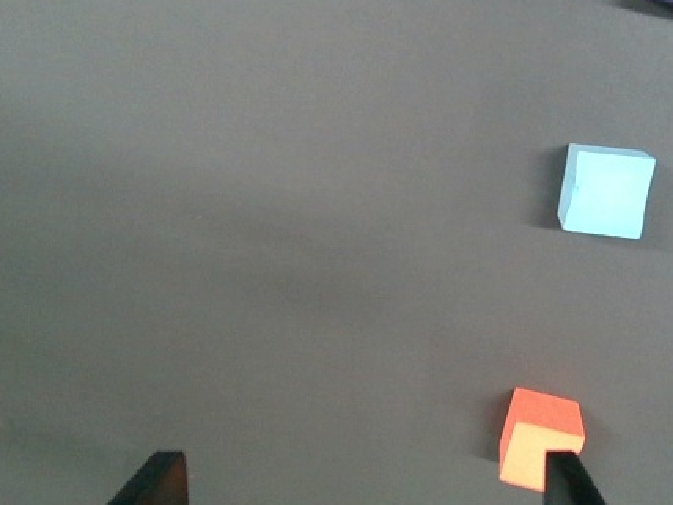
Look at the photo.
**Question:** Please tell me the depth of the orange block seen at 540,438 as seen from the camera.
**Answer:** 508 mm

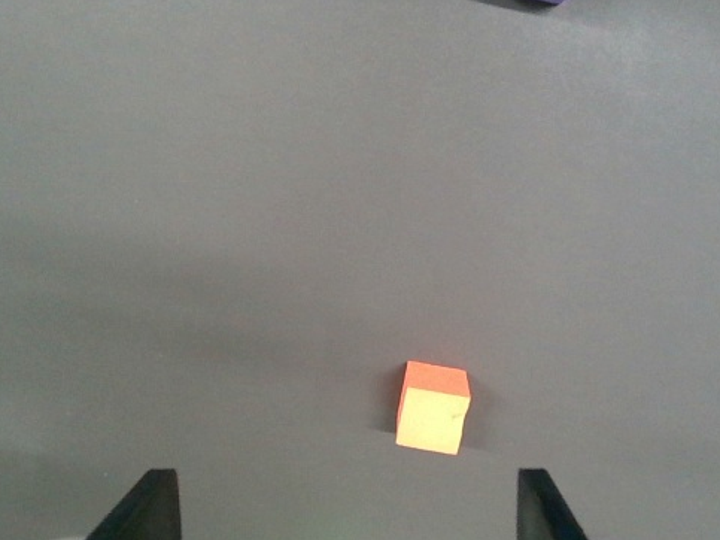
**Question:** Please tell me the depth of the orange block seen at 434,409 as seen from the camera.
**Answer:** 535 mm

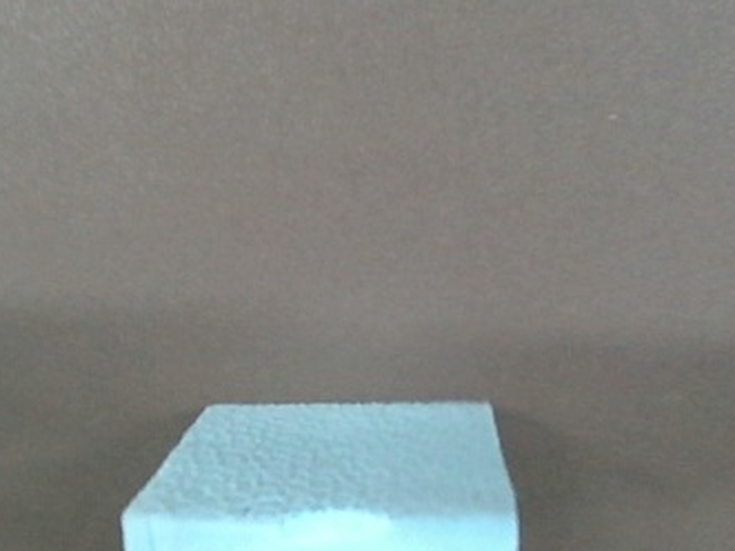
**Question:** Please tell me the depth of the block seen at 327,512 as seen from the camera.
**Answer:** 125 mm

